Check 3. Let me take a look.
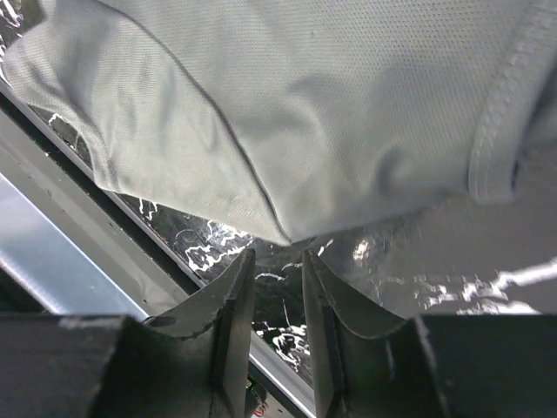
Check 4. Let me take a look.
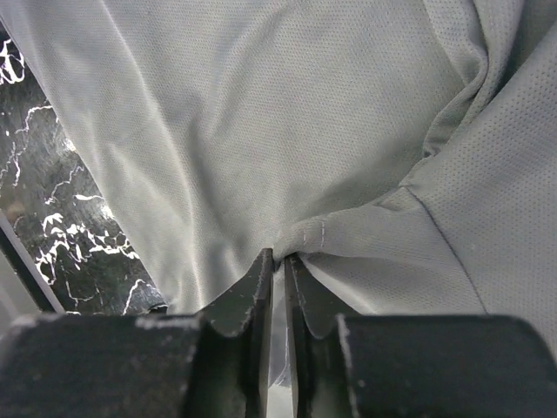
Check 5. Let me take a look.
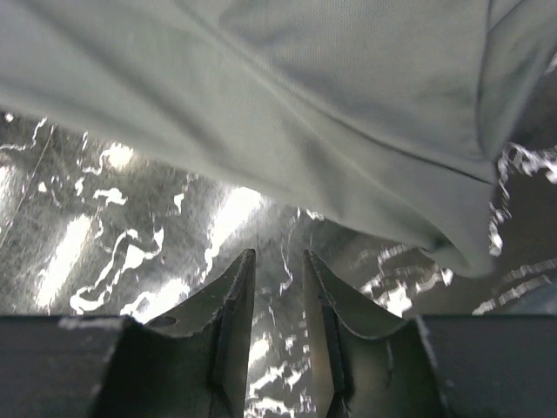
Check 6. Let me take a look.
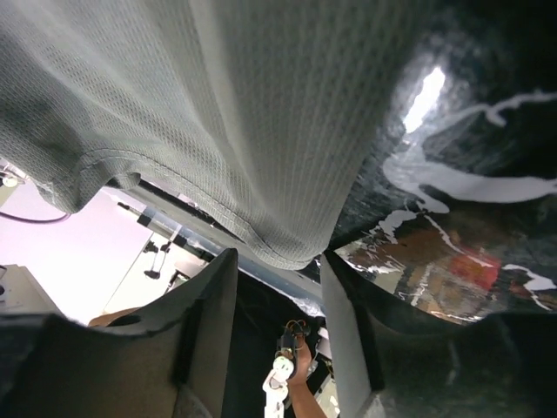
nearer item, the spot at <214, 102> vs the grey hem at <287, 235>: the spot at <214, 102>
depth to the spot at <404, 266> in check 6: 11 cm
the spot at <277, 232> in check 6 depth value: 12 cm
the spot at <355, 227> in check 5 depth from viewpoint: 21 cm
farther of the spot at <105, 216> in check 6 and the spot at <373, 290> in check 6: the spot at <105, 216> in check 6
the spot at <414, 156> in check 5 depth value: 19 cm
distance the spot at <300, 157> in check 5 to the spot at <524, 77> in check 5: 12 cm
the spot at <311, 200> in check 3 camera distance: 17 cm
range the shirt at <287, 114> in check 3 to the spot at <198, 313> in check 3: 11 cm
